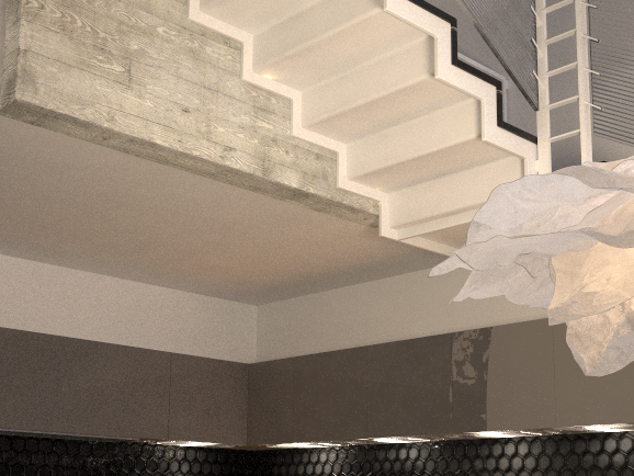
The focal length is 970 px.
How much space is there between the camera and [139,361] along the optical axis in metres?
5.62

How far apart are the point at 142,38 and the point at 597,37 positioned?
1.85m

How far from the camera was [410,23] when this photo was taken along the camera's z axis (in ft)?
12.4

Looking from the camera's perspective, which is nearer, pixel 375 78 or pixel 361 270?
pixel 375 78

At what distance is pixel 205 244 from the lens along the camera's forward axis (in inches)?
208

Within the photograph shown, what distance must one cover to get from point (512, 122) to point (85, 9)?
2.67 m

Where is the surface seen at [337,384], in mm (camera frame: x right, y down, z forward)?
(118, 849, 5591)

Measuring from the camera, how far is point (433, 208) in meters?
4.54

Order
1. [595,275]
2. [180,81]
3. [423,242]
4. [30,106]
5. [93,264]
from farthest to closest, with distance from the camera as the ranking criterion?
[93,264]
[423,242]
[180,81]
[30,106]
[595,275]

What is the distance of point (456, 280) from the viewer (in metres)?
5.58

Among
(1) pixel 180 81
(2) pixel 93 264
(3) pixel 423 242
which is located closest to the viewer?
(1) pixel 180 81

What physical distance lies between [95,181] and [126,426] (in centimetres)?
176

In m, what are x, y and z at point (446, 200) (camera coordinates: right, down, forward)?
(0.59, -0.17, 4.49)

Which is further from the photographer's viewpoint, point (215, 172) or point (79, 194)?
point (79, 194)

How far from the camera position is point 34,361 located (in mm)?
5150

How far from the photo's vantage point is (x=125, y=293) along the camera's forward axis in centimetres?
607

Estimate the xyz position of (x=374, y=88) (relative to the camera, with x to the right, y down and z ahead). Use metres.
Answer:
(0.24, -0.62, 4.13)

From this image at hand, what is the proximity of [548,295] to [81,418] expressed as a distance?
372 cm

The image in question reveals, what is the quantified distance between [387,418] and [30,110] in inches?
105

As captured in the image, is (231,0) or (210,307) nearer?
(231,0)

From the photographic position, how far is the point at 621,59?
13.1ft

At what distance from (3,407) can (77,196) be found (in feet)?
4.19

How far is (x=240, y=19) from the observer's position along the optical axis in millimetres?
4190
